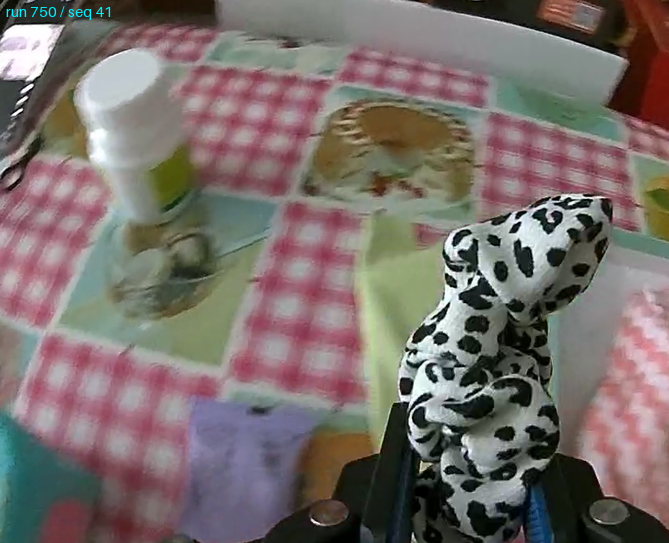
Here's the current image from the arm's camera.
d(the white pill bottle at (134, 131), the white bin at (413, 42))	11.6 in
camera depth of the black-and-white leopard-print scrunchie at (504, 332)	3.6 in
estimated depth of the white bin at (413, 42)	17.2 in
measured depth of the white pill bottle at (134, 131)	9.7 in
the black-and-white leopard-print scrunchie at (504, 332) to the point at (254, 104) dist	12.9 in
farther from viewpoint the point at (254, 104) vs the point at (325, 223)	the point at (254, 104)
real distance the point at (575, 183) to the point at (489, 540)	12.5 in
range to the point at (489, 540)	3.3 in
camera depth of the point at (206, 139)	13.9 in
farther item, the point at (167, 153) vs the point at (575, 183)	the point at (575, 183)
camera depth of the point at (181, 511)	8.2 in
